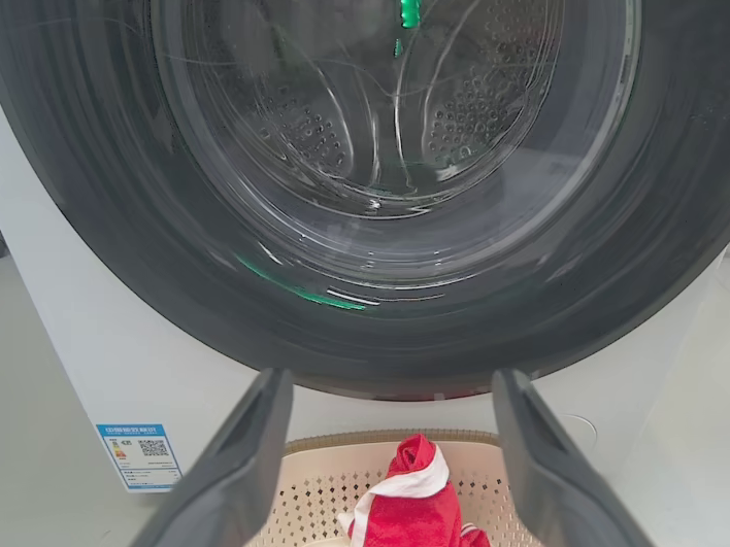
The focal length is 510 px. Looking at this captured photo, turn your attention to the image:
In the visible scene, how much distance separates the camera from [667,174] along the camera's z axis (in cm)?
33.3

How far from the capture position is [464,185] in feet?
1.340

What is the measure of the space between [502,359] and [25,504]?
0.568m

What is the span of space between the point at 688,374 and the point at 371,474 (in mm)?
588

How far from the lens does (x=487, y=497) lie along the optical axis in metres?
0.473

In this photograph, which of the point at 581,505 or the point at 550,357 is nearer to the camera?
the point at 581,505

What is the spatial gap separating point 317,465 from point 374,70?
0.347 metres

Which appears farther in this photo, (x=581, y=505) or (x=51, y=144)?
(x=51, y=144)

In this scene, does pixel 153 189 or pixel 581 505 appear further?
pixel 153 189

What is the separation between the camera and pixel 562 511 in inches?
2.59

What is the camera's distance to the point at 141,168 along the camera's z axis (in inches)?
14.24

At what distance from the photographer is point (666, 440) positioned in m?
0.643

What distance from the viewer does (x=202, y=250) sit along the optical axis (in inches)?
15.04

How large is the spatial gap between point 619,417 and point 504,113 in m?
0.343

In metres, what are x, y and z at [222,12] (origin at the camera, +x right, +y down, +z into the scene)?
(-0.092, -0.169, 0.357)

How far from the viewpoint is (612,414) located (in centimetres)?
50.4

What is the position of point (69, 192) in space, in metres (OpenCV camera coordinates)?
(-0.193, -0.052, 0.351)
